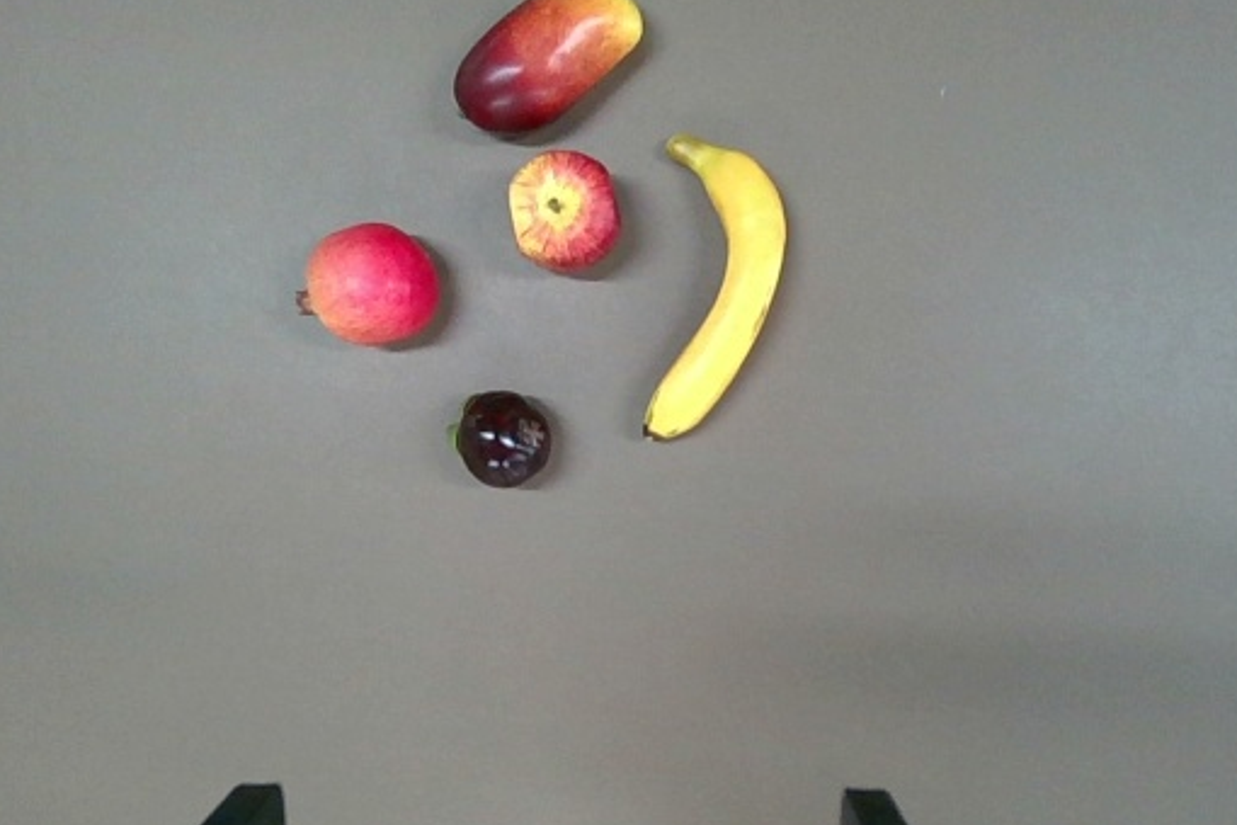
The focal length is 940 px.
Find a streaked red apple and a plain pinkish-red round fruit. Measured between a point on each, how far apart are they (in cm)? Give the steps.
Streaked red apple: at (561, 190), depth ~ 54.9 cm
Plain pinkish-red round fruit: at (374, 287), depth ~ 55.9 cm
Gap in the image plane ~ 12.5 cm
Depth gap = 55.9 - 54.9 = 1.0 cm
Distance = sqrt(gap in the image plane**2 + depth gap**2) = sqrt(12.5**2 + 1.0**2) = 12.5 cm
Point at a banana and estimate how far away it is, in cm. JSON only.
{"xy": [745, 197], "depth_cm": 57.0}
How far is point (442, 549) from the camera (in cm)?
64.1
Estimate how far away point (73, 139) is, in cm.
63.0
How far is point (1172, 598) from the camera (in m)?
0.61
